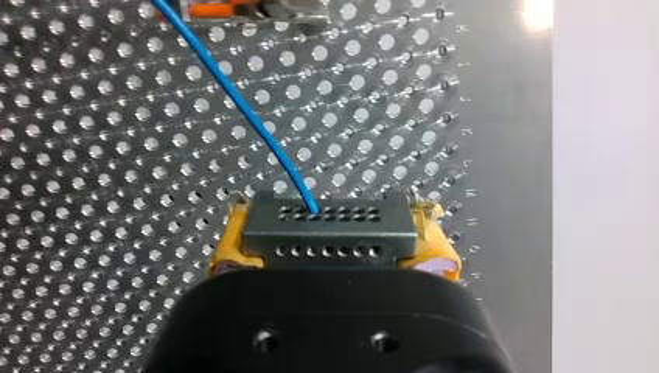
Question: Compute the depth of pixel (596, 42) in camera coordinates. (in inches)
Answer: Pixel (596, 42) lies at roughly 12 in from the camera.

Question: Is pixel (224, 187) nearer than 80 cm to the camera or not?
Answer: yes

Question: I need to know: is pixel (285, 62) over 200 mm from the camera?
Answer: yes

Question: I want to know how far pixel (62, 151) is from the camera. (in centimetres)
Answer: Pixel (62, 151) appears at a camera distance of 32 cm.

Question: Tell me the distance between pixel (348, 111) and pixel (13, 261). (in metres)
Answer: Straight-line distance, pixel (348, 111) to pixel (13, 261): 0.28 m.

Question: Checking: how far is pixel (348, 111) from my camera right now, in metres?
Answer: Pixel (348, 111) appears at a camera distance of 0.32 m.

